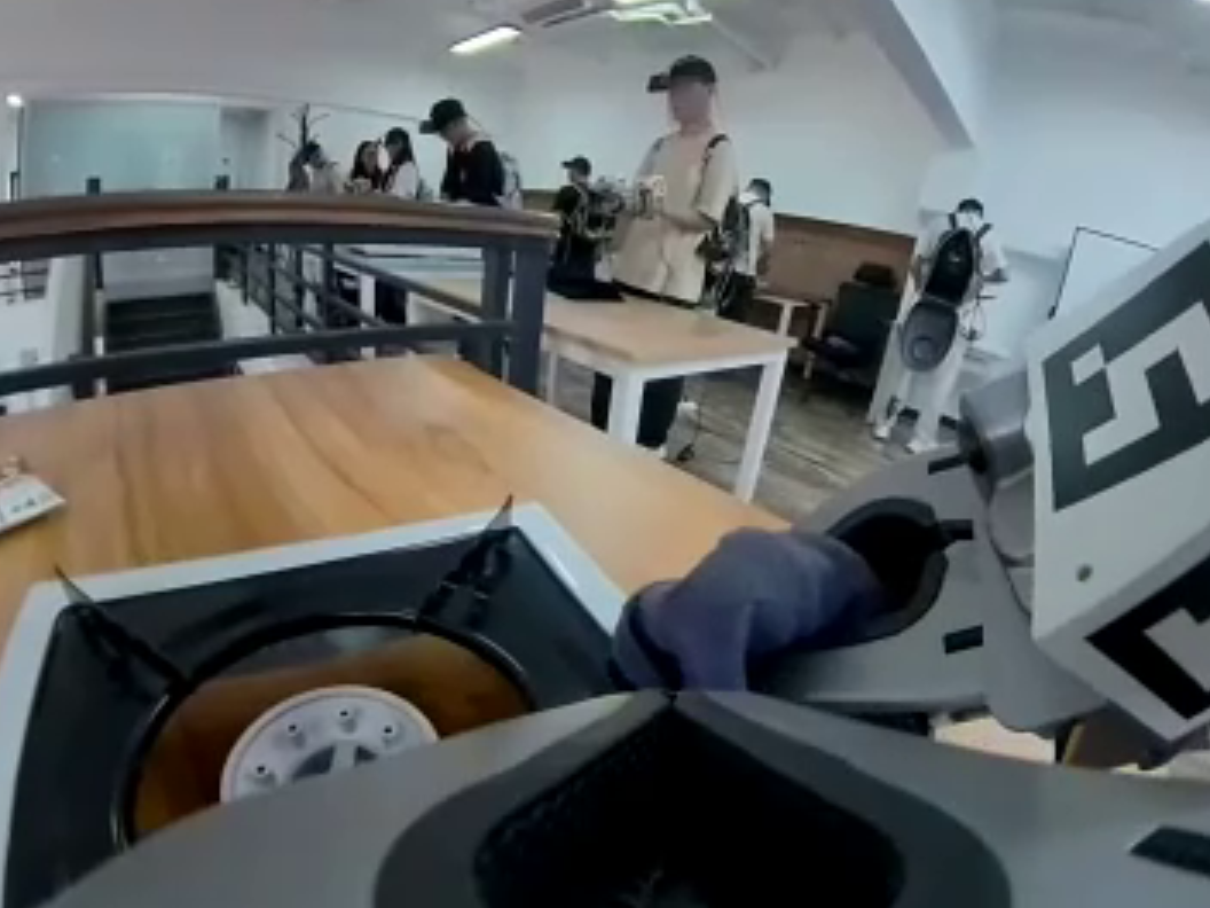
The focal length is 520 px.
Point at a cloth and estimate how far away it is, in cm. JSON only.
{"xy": [740, 596], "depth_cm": 14.7}
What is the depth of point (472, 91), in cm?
520.6
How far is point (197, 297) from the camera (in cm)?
413.7
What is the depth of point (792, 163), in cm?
404.5
